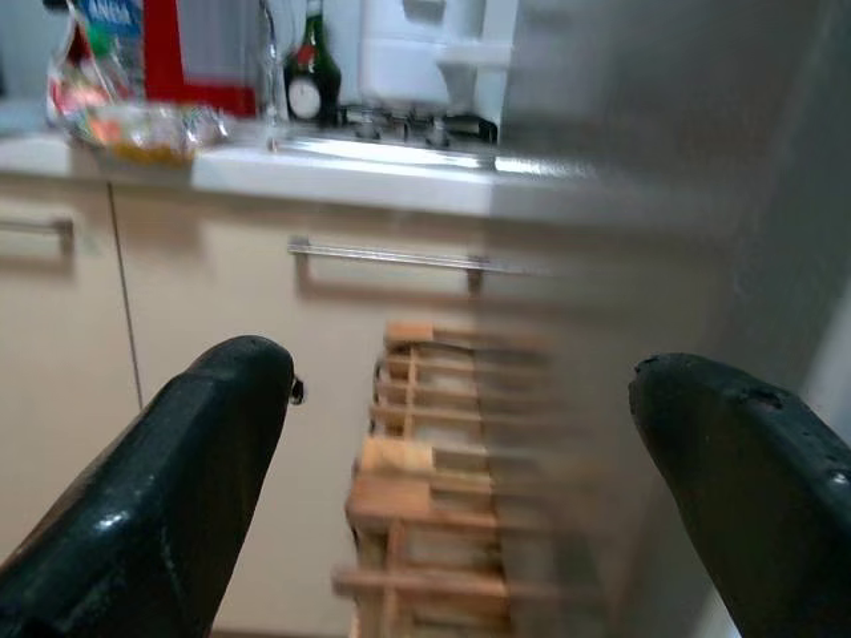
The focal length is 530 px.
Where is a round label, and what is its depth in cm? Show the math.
Pixel: (306, 100)
Endpoints: (305, 79), (305, 118)
Apparent span = 118 - 79 = 39 px
Physical span: about 6.4 cm
Depth = focal length * physical span / apparent span = 530 * 6.4 / 39 = 87.0 cm
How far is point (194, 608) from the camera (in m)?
0.066
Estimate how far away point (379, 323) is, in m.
0.595
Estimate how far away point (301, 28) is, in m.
0.912
